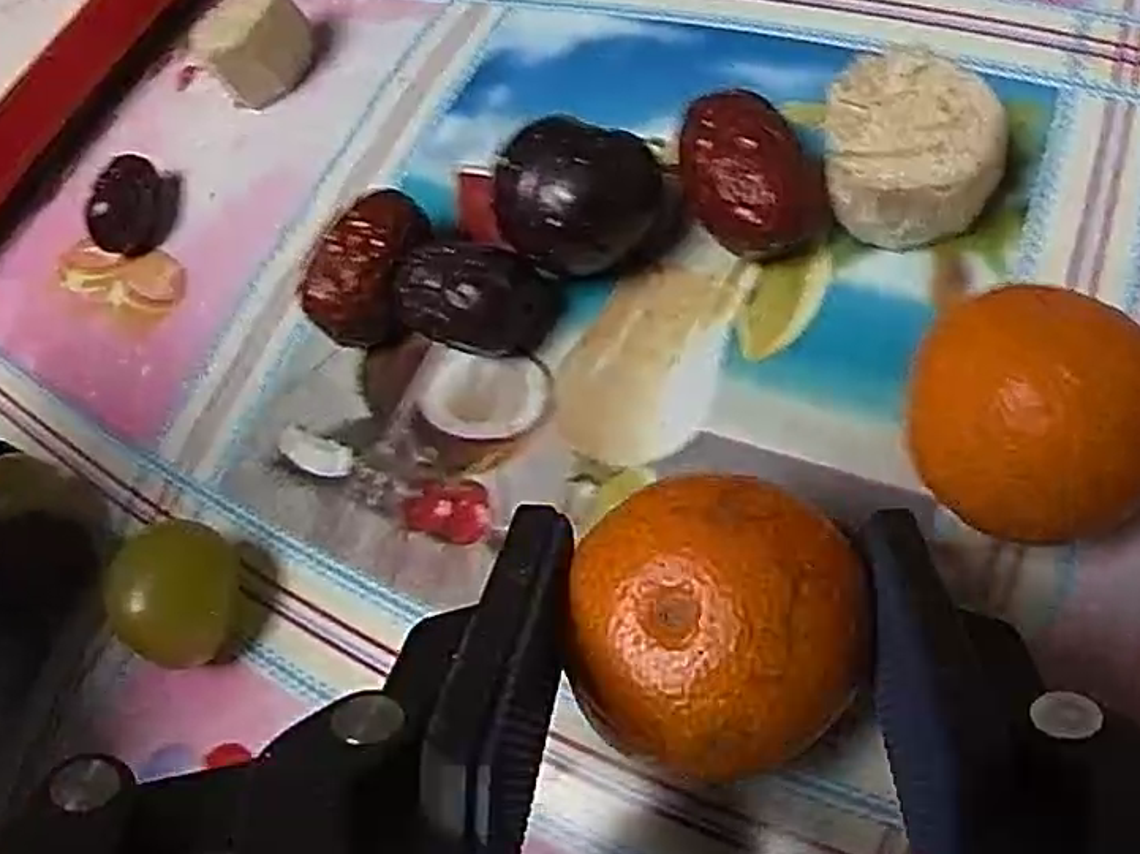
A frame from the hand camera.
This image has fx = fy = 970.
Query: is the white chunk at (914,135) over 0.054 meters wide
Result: No.
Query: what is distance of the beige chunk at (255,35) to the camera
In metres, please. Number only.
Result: 0.206
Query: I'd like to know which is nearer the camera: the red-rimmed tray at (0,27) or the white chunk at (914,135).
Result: white chunk
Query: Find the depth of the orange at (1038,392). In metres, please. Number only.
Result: 0.115
